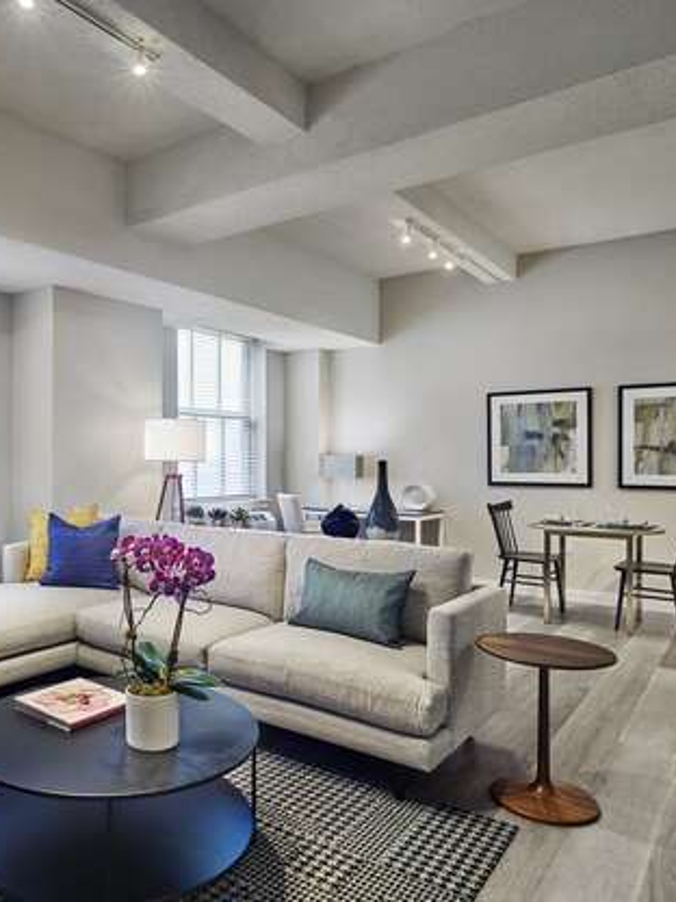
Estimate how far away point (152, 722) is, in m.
2.05
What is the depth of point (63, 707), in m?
2.33
